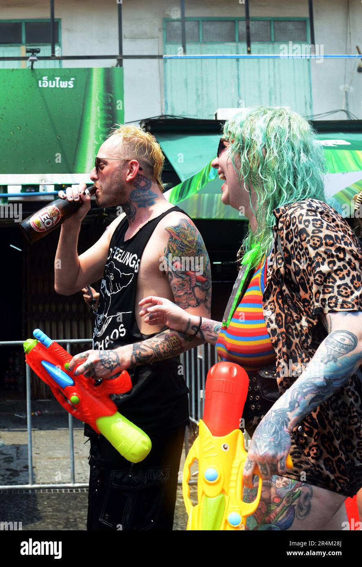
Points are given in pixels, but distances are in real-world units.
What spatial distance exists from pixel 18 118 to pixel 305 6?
652cm

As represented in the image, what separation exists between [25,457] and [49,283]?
4293 millimetres

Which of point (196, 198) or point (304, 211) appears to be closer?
point (304, 211)

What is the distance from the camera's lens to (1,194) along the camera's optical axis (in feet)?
27.6

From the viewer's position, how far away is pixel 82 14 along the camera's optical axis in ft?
37.8

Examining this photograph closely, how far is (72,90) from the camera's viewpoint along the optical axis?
30.6ft

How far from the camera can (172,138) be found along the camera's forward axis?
32.4ft

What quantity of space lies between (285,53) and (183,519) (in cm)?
976

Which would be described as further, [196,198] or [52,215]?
[196,198]

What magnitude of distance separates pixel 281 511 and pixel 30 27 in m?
11.7

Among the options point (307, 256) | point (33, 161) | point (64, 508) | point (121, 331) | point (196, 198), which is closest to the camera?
point (307, 256)

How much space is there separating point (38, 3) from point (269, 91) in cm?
475

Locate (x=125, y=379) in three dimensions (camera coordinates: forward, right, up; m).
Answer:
(2.52, -0.23, -0.40)

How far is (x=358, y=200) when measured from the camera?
3.88 metres

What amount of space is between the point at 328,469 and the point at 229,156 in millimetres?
1131

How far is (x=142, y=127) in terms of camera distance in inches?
403

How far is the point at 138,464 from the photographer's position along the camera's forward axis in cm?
262

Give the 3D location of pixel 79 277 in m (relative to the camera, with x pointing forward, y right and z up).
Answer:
(3.14, -0.53, 0.03)

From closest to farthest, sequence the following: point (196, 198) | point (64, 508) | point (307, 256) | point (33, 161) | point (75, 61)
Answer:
point (307, 256), point (64, 508), point (196, 198), point (33, 161), point (75, 61)

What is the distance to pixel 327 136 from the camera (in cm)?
1012

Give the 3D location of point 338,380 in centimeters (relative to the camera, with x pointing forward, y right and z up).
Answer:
(166, 43, -27)

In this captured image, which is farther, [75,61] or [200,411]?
[75,61]

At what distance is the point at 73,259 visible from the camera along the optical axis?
309 cm
